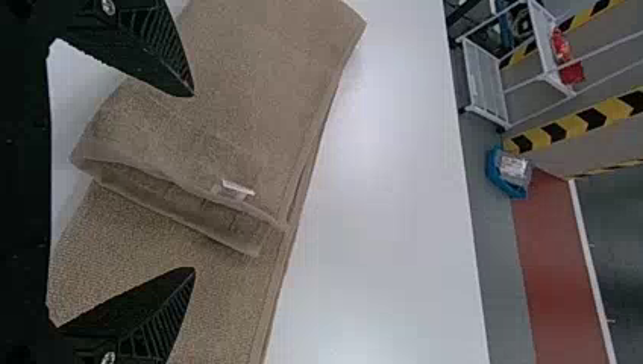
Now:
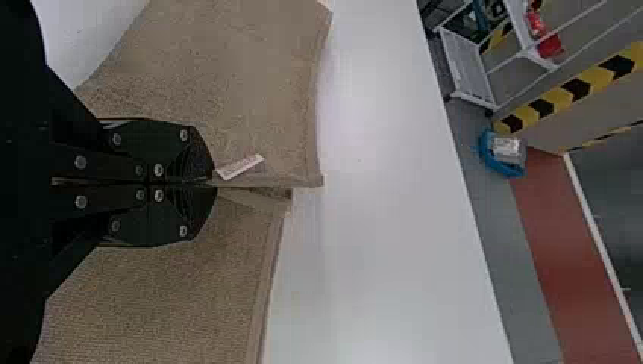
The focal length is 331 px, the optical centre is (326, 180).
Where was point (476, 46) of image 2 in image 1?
[497, 60]
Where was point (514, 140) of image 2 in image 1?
[522, 161]
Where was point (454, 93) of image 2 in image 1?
[468, 106]
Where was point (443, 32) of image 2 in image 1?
[466, 43]
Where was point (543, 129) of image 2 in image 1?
[553, 153]
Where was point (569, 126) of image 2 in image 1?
[579, 154]
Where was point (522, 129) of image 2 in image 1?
[531, 151]
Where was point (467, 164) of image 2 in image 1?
[472, 180]
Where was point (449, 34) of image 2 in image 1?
[472, 45]
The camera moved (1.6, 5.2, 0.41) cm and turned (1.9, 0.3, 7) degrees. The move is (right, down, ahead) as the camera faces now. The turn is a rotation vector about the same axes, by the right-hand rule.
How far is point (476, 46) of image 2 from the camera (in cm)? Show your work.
Same point in image 1: (497, 60)
Lens distortion: small
Corrected for the turn = (497, 60) rotated by (-1.9, -0.3, -7) degrees = (478, 53)
Disparity in y = 53 - 46 = 7 px, too small to triangulate
Estimated depth ≈ 237.0 cm
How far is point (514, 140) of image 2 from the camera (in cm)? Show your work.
Same point in image 1: (522, 161)
Lens distortion: small
Corrected for the turn = (522, 161) rotated by (-1.9, -0.3, -7) degrees = (516, 149)
Disparity in y = 149 - 140 = 9 px, too small to triangulate
Estimated depth ≈ 197.6 cm
